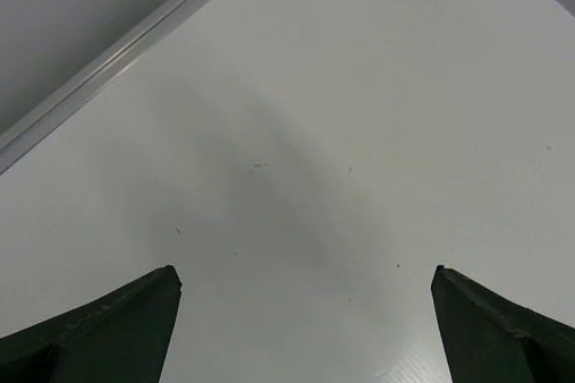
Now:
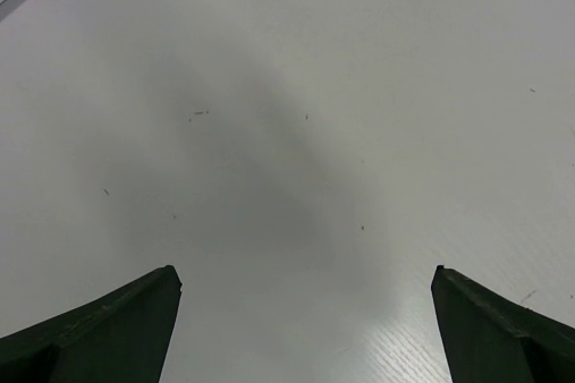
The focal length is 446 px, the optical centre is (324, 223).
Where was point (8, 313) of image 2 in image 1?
hidden
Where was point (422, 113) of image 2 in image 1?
[449, 166]
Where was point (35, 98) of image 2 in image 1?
[121, 152]
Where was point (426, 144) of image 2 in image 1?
[453, 192]
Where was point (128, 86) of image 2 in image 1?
[198, 143]
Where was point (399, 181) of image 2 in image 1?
[429, 225]
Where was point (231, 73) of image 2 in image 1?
[284, 132]
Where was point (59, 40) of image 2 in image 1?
[143, 105]
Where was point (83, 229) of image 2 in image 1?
[155, 263]
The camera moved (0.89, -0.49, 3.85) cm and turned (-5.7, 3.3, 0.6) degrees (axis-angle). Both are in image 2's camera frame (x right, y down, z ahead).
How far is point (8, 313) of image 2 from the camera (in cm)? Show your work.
Same point in image 1: hidden, so can't triangulate
Estimated depth ≈ 25.7 cm
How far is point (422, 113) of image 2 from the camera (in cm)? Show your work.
Same point in image 1: (449, 166)
Lens distortion: small
With the camera's turn undone = (449, 166) rotated by (5.7, -3.3, -0.6) degrees = (423, 120)
Shift in y = 120 − 113 = 7 px, too small to triangulate
Estimated depth ≈ 26.6 cm
